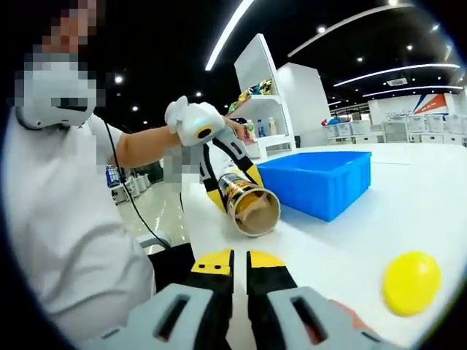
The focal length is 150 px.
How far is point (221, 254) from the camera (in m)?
0.095
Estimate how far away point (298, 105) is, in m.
2.635
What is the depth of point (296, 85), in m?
2.591
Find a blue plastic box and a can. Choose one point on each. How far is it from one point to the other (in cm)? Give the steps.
Blue plastic box: pixel (318, 184), depth ≈ 18.5 cm
Can: pixel (252, 205), depth ≈ 21.8 cm
Gap across the image ≈ 9.2 cm
Depth gap = 21.8 − 18.5 = 3.3 cm
Total distance = √(gap across the image² + depth gap²) = √(9.2² + 3.3²) = 9.8 cm
